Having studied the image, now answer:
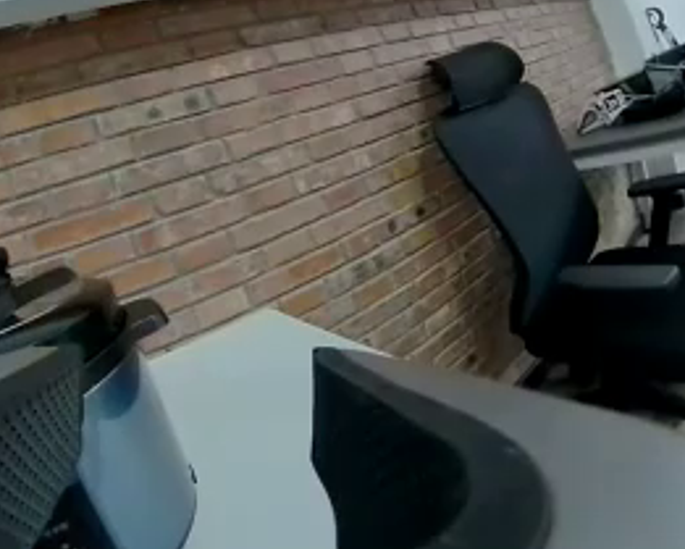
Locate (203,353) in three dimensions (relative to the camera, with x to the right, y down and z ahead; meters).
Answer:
(-0.237, 0.149, 0.697)

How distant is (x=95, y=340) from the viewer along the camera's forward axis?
0.240 m

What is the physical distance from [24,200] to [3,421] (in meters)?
0.672

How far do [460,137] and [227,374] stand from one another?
78.1cm

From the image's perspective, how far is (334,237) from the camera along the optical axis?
92.6cm

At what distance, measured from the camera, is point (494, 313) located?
1.321 metres

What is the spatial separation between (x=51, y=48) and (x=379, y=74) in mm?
807

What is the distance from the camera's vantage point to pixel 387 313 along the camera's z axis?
103.9 centimetres

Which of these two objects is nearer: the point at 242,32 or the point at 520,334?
the point at 242,32

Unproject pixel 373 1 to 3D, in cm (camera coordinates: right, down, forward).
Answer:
(13.8, -73.6, 97.7)

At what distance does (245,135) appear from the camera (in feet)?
2.538

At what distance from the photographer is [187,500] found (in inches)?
12.00

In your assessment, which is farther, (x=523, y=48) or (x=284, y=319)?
(x=523, y=48)

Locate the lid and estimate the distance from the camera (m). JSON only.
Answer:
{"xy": [14, 313], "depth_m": 0.228}

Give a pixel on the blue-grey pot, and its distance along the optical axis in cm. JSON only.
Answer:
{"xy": [122, 505], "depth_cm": 22.6}

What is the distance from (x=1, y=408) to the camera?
0.066m

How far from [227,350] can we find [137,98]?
50.3 cm

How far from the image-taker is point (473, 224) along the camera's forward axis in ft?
4.027

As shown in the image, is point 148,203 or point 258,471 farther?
point 148,203
